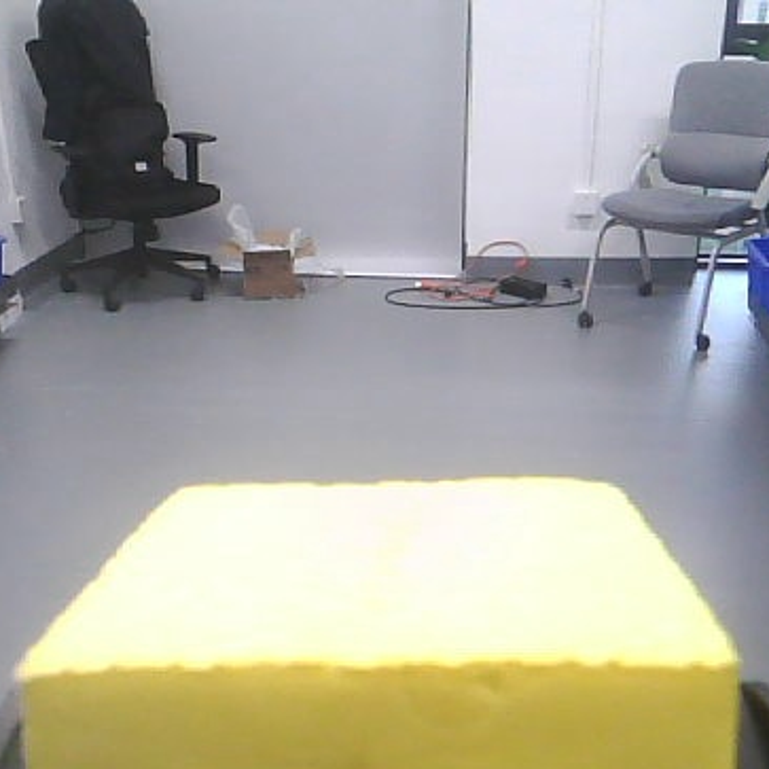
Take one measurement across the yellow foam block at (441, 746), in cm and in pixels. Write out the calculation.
Actual size ≈ 5.2 cm
Opposite edges: (26, 746), (736, 746)
Size in pixels = 736 − 26 = 710 px
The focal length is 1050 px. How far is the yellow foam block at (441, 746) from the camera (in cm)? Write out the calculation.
Distance = focal length × actual size / size in pixels = 1050 × 5.2 / 710 = 7.7 cm
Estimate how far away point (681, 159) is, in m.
3.651
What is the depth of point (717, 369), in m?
3.156
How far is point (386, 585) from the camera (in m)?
0.086
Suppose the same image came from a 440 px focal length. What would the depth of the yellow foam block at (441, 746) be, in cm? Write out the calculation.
Distance = focal length × actual size / size in pixels = 440 × 5.2 / 710 = 3.2 cm
